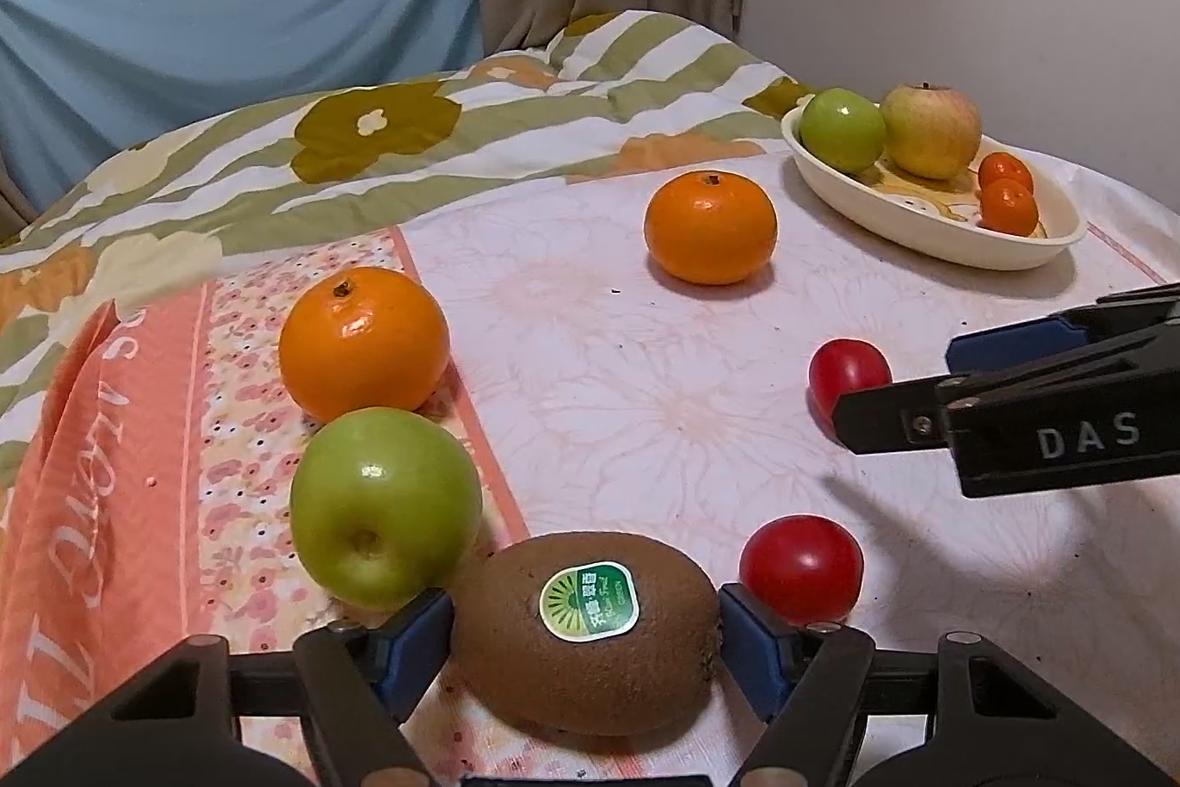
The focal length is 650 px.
Keeping the brown kiwi where it is, which way must the green apple be moved to reach it, right or left?
=> right
Which way does the green apple have to go in the picture to reach the brown kiwi? Up or down?
=> down
Based on the image, is the brown kiwi less than 13 cm across?
=> yep
